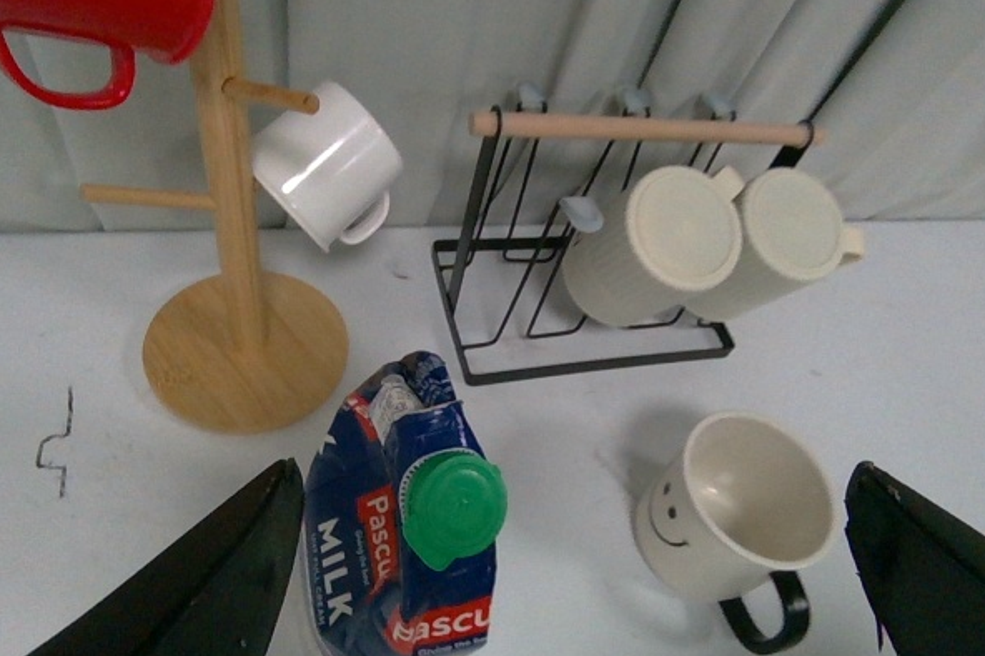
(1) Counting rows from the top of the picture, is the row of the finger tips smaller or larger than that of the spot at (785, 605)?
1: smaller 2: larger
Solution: 1: smaller
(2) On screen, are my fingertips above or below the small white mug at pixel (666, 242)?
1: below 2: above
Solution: 1: below
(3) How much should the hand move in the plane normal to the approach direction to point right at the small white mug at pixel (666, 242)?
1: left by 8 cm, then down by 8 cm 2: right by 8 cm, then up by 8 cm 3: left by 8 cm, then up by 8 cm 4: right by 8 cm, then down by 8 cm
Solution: 4: right by 8 cm, then down by 8 cm
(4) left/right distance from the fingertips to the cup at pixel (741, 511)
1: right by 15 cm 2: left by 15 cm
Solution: 1: right by 15 cm
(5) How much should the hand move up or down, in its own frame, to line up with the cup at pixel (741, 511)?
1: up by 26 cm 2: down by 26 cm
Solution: 2: down by 26 cm
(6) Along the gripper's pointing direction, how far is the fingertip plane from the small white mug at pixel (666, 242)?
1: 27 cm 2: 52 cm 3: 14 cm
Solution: 1: 27 cm
